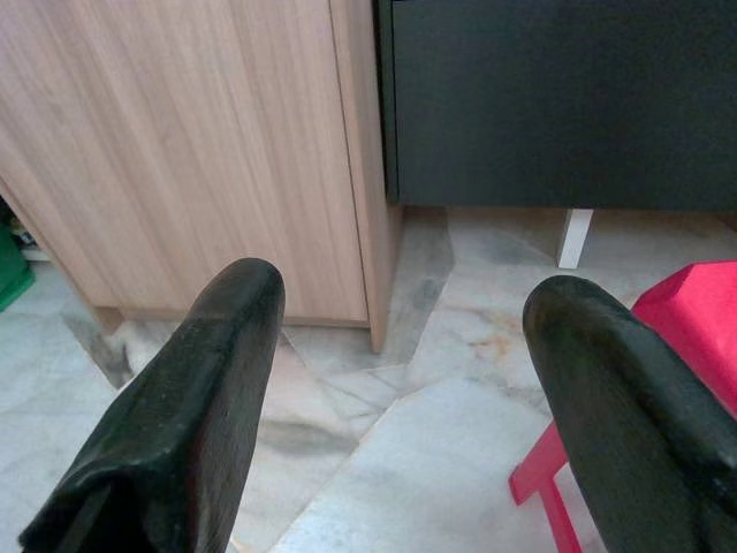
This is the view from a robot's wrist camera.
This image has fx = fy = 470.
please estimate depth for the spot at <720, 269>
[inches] Around 14.0 inches.
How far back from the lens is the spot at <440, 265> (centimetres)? That's 105.3 centimetres.
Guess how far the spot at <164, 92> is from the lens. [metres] It's 0.562 metres away.
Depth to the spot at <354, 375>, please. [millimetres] The depth is 846 millimetres.
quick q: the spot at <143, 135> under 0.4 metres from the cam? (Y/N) N.
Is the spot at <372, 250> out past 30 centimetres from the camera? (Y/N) Y.
